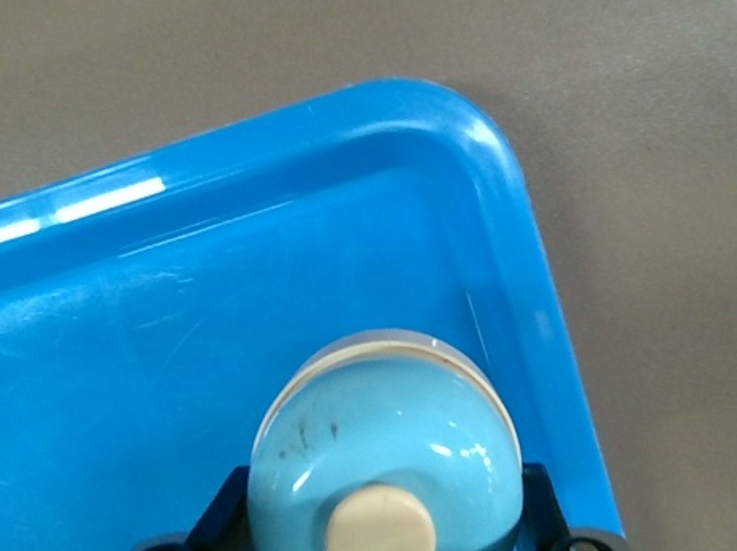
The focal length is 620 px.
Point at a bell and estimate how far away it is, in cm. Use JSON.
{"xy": [385, 493], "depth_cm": 11.4}
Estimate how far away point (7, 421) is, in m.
0.214
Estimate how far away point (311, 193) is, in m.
0.201
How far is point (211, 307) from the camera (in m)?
0.208
